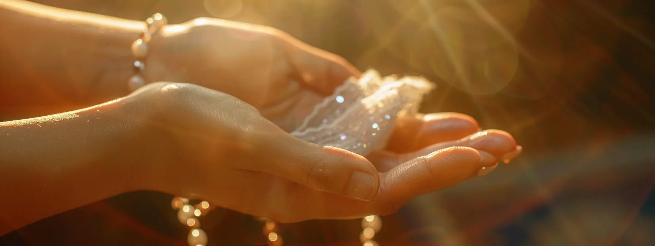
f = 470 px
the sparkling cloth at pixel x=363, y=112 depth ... 220 mm
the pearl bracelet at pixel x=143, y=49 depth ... 244 mm
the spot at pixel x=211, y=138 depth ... 155 mm
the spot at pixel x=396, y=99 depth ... 219 mm
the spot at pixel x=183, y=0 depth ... 324 mm
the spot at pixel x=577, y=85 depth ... 249 mm
